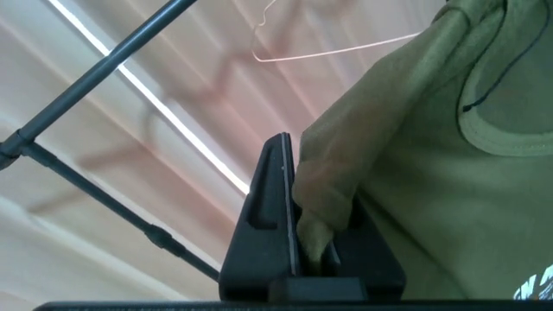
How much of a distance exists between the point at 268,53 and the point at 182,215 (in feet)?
1.626

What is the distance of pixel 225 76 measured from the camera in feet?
2.143

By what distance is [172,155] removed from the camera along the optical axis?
2.339ft

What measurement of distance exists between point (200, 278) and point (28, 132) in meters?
0.687

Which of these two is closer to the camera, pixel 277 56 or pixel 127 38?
pixel 127 38

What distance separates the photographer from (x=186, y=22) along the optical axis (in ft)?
1.919

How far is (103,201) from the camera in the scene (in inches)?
20.01

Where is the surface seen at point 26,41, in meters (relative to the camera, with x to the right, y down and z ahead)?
(-0.460, -0.215, 0.522)

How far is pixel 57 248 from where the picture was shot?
737mm

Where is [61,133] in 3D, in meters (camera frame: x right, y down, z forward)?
(-0.447, -0.048, 0.591)

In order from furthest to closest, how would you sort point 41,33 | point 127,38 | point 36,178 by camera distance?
point 36,178
point 41,33
point 127,38

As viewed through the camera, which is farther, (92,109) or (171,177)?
(171,177)

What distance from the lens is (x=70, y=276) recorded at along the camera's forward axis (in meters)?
0.787

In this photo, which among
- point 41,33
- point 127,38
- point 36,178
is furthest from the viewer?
point 36,178

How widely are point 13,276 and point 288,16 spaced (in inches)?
37.30

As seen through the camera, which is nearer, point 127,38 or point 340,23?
point 127,38

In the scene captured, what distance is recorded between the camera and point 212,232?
2.843ft

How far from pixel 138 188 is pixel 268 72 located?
1.420 feet

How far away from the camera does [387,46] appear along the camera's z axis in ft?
2.417

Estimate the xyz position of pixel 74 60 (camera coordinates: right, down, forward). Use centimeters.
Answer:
(-39.3, -18.8, 55.3)

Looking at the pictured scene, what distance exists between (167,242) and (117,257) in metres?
0.290

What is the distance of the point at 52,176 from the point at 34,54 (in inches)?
10.72

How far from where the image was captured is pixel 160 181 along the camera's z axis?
0.744 m
